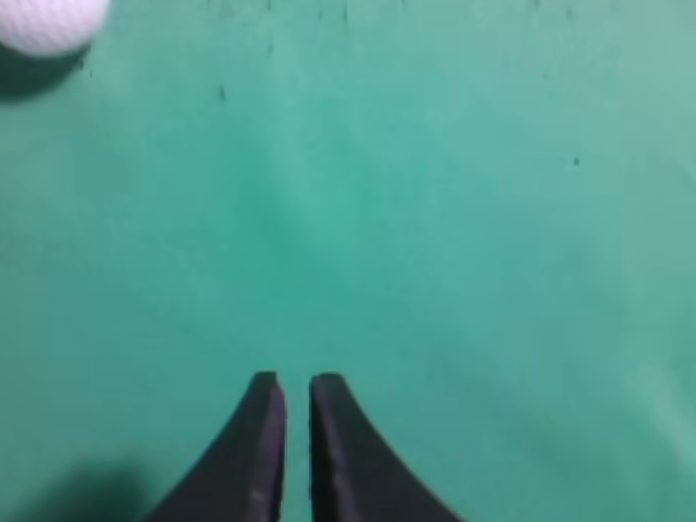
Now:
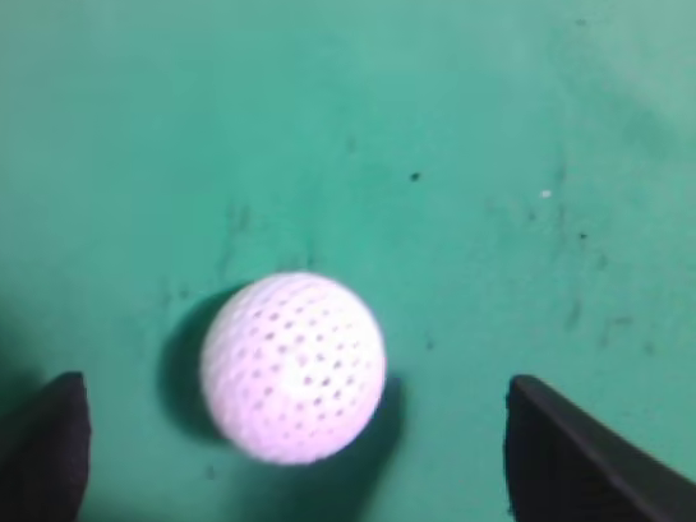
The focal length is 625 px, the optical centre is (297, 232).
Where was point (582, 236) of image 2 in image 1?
out of view
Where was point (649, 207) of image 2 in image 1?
out of view
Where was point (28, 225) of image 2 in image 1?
out of view
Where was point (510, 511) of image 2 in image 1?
on the gripper
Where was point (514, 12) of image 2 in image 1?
out of view
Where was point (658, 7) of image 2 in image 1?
out of view
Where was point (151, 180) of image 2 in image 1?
out of view
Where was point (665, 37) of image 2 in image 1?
out of view
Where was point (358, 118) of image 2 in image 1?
out of view
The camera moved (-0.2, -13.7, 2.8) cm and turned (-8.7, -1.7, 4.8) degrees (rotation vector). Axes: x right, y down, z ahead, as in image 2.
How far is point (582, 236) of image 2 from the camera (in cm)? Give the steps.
Same point in image 1: out of view, so can't triangulate
Depth by eye ≈ 15.6 cm
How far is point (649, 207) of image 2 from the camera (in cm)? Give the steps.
Same point in image 1: out of view, so can't triangulate
Depth by eye ≈ 15.4 cm
